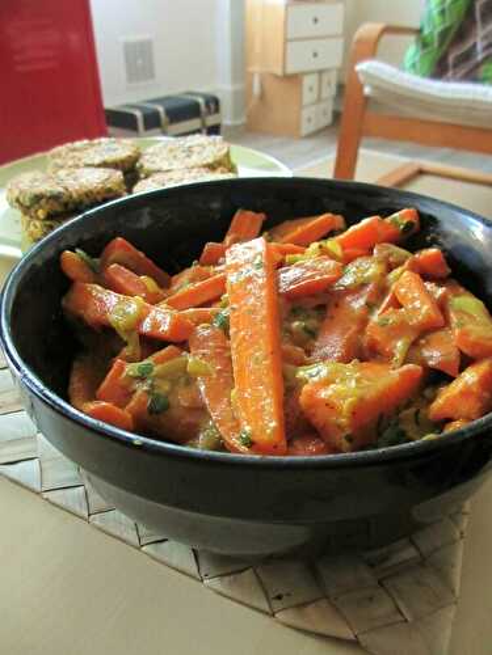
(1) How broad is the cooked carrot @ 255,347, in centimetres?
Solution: I'd say 2.0 cm.
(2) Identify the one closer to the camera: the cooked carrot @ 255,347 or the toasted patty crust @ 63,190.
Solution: The cooked carrot.
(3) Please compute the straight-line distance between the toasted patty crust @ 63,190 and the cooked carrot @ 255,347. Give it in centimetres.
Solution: It comes to 17.8 cm.
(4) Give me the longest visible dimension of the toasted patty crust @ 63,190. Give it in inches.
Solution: Roughly 2.5 in.
